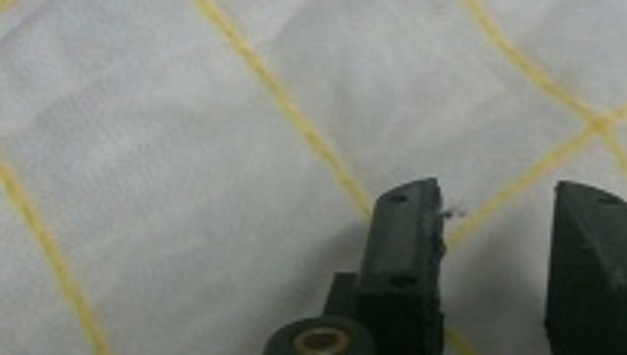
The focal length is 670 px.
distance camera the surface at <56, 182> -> Close to 12.7cm.
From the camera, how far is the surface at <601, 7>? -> 14.4cm, roughly.
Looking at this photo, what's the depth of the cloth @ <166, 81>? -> About 13.7cm from the camera.
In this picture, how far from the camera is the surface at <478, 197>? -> Looks like 12.2cm.
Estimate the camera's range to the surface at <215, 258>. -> Maybe 11.8cm.
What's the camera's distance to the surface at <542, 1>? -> 14.5cm or so.
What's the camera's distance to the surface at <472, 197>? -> That's 12.2cm.
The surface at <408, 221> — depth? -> Close to 8.7cm.
